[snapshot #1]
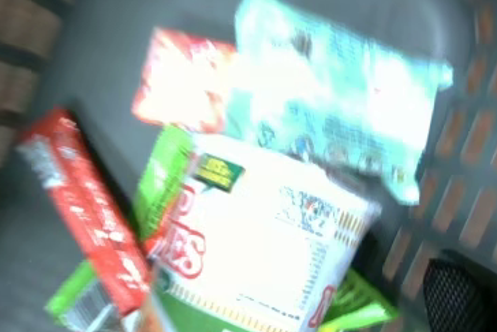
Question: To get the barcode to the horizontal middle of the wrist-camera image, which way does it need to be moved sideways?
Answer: Right.

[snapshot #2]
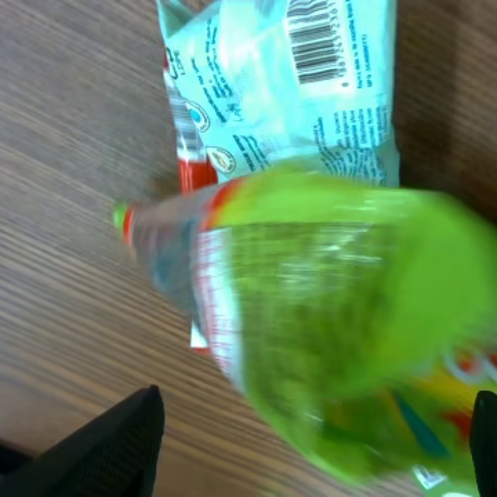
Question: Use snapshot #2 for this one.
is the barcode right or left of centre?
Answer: Right.

